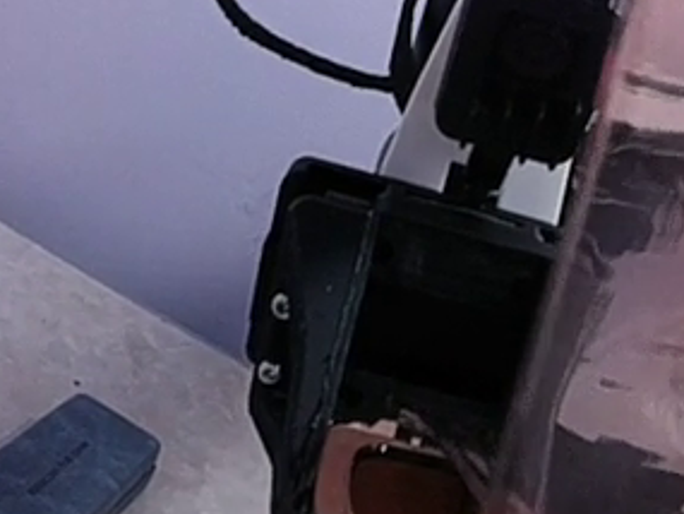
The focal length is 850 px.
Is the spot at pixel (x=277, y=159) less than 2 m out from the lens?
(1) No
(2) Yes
(2) Yes
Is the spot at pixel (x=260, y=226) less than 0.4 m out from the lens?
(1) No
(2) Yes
(1) No
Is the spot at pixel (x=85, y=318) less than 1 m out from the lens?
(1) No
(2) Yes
(2) Yes
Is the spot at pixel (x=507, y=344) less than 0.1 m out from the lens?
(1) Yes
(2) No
(2) No
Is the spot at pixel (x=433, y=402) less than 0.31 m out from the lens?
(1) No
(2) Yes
(2) Yes
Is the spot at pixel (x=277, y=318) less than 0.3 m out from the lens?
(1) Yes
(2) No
(1) Yes
